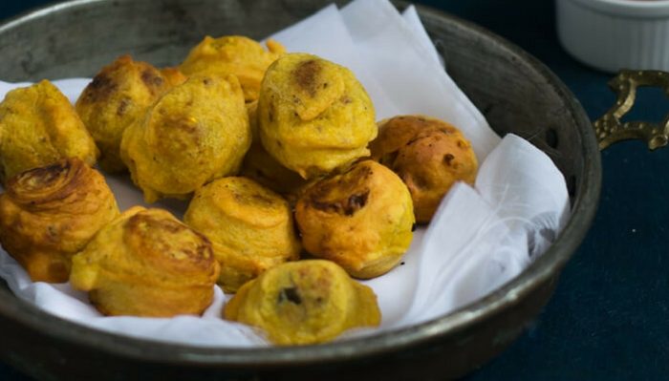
> What's the depth of the golden fried fritter @ (x=304, y=304) in this frame? (in inches) A rough figure will do.
Roughly 20 in.
> Tell me the distance from the viewpoint to the spot at pixel (x=359, y=177). (in inches) A rough figure will do.
Somewhere near 22 in.
> The spot at pixel (x=418, y=102) is less than 10 in from camera, true? Answer yes or no.
no
> Which is the far one, the spot at pixel (x=266, y=241) or the spot at pixel (x=626, y=207)?
I'd go with the spot at pixel (x=626, y=207).
